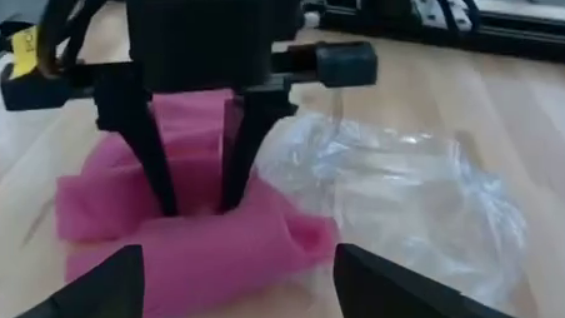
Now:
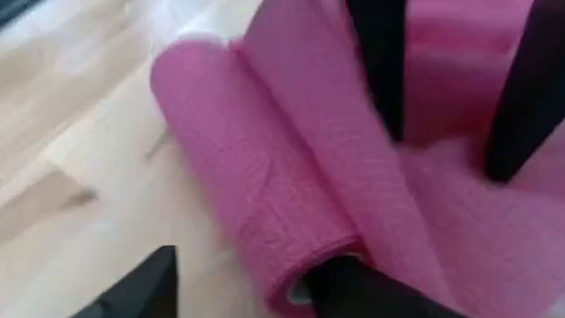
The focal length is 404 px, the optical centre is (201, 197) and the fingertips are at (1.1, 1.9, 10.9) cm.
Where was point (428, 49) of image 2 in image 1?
[176, 156]
